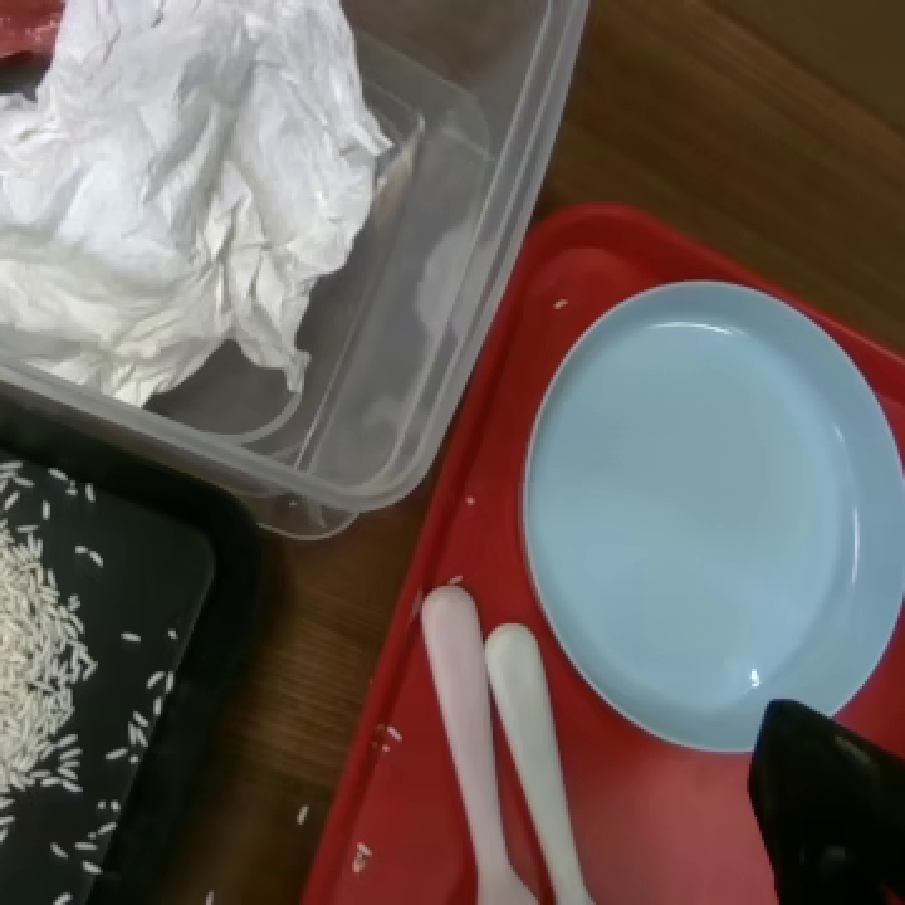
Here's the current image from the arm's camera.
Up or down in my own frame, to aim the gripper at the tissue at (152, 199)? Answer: Up
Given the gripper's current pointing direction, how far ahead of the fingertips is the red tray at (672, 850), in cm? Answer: 15 centimeters
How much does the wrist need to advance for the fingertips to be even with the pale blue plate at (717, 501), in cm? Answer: 23 centimeters
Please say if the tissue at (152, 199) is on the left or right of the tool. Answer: Left
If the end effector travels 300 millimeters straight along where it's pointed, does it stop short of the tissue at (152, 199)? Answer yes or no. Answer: No
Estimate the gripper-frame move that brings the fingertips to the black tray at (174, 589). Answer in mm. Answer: 63 millimeters left, 90 millimeters down, 156 millimeters forward
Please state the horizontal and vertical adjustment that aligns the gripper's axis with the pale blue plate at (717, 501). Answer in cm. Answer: 15 centimeters right, 10 centimeters down
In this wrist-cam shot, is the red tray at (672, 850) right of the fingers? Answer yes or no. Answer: Yes
